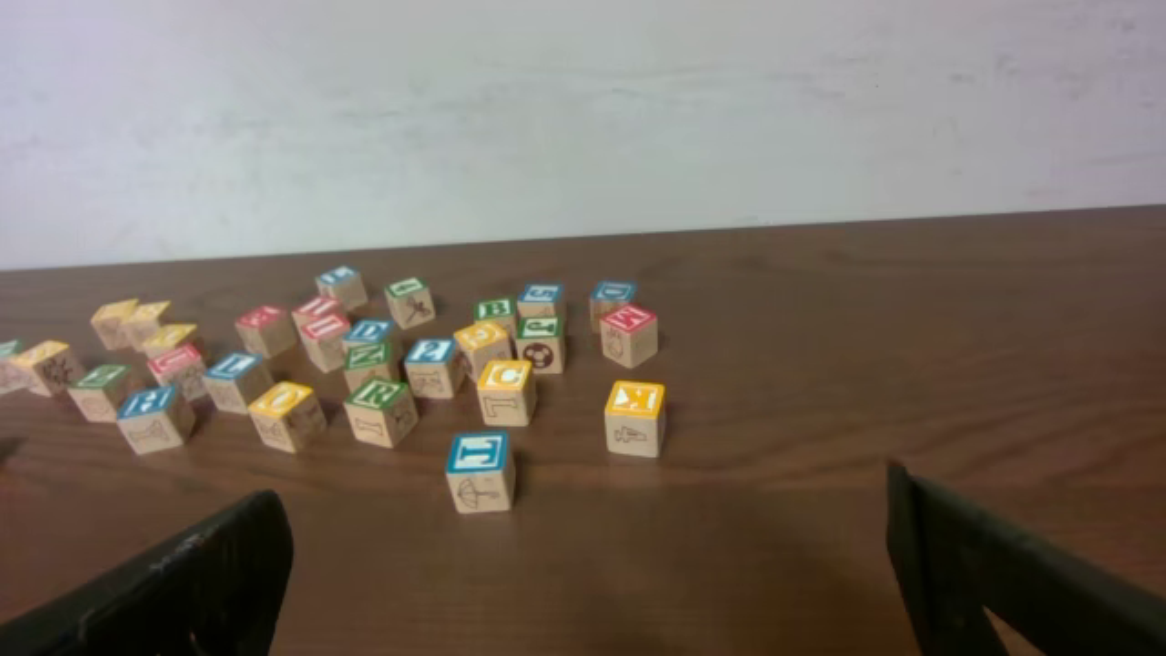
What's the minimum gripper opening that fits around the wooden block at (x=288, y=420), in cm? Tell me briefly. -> About 3.8 centimeters, judging by the image.
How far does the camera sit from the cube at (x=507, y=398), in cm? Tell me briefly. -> 36.4 centimeters.
